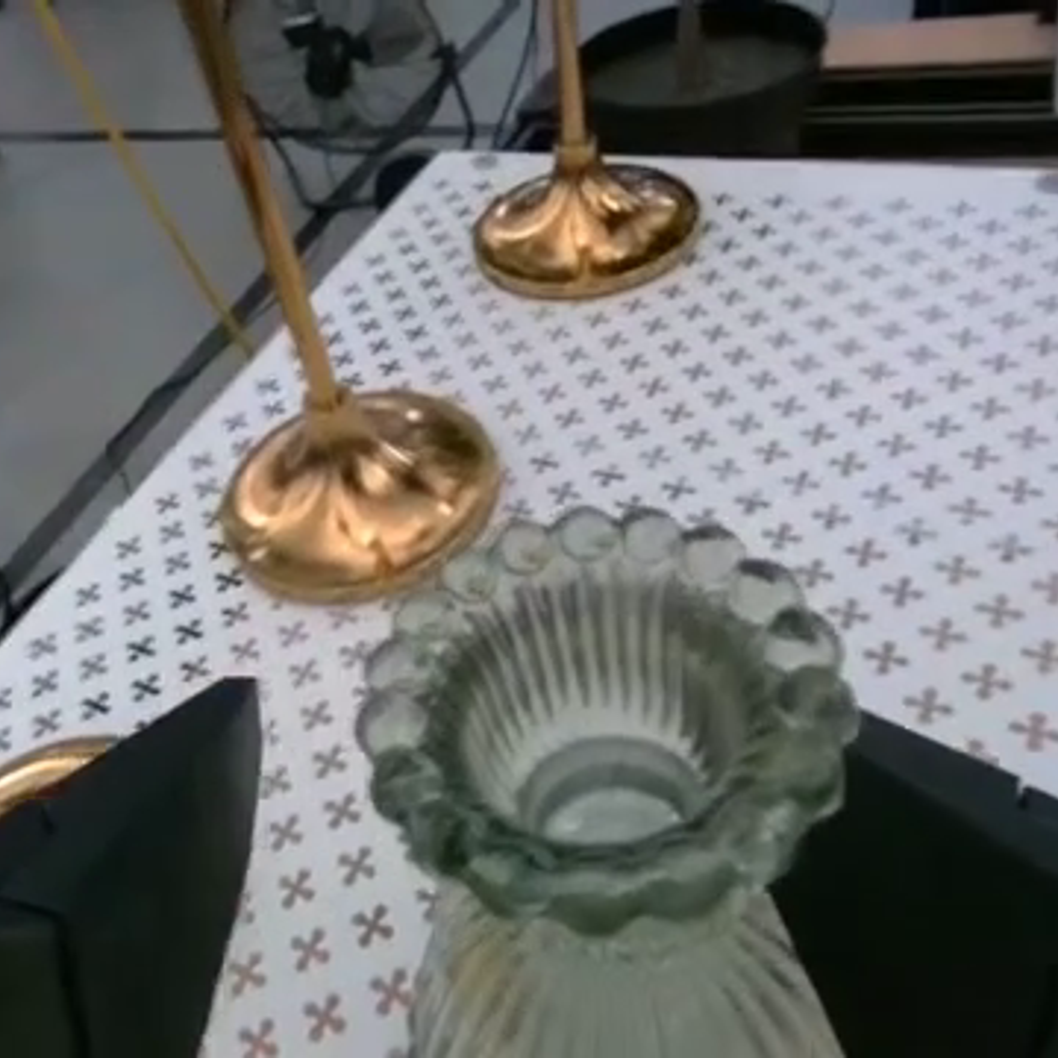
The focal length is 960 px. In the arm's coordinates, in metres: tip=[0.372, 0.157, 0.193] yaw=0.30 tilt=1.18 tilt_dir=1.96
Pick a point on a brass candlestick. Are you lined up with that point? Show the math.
Brass candlestick: pixel (595, 224)
Spot straight below the gripper: (542, 933)
Offset right in the image ≈ 0.039 m
Offset up in the image ≈ 0.186 m
Image right, in the arm's axes = (cos(yaw), sin(yaw)) = (cos(0.30), sin(0.30)) = (0.955, 0.296)
Image up, in the arm's axes = (-sin(yaw), cos(yaw)) = (-0.296, 0.955)
Move = offset right × image right + offset up × image up = 0.039 × (0.955, 0.296) + 0.186 × (-0.296, 0.955) = (-0.018, 0.189) m
New position = tip + move = (0.372, 0.157) + (-0.018, 0.189) = (0.354, 0.346) m
Distance to move = √((-0.018)² + 0.189²) = 0.190 m
Lined up (within 0.02 m)? 0.190 ≥ 0.02, so no
